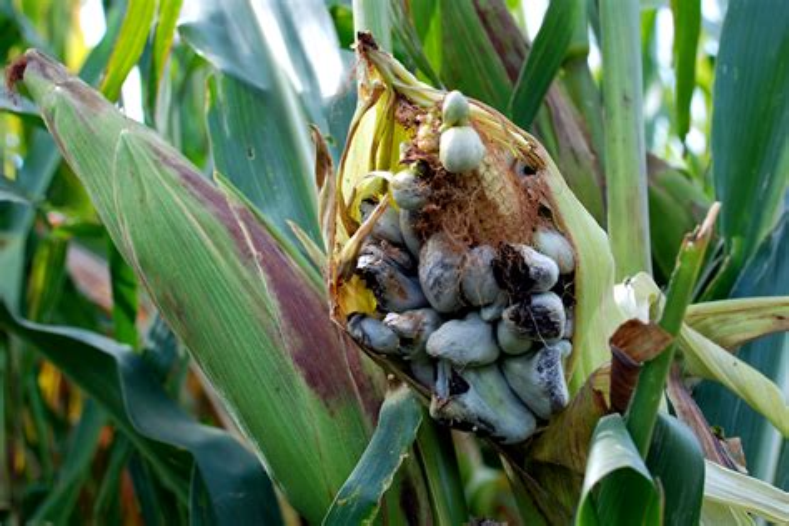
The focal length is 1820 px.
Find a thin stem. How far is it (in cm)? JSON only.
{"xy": [671, 327], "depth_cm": 70.6}
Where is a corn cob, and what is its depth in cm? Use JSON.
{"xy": [465, 257], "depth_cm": 73.2}
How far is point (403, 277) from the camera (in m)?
0.747
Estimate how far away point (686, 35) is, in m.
1.066
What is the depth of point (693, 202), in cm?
108.2
